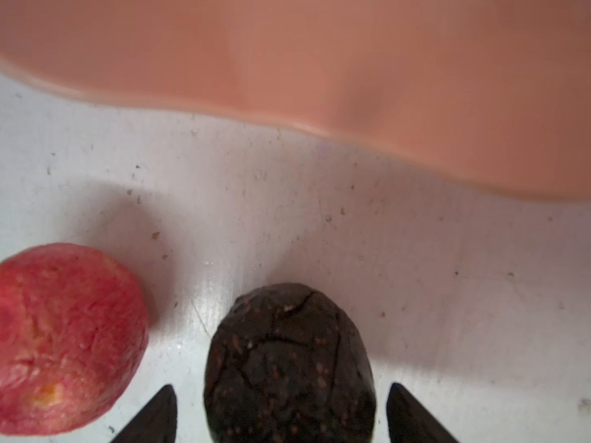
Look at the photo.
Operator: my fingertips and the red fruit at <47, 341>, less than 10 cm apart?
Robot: yep
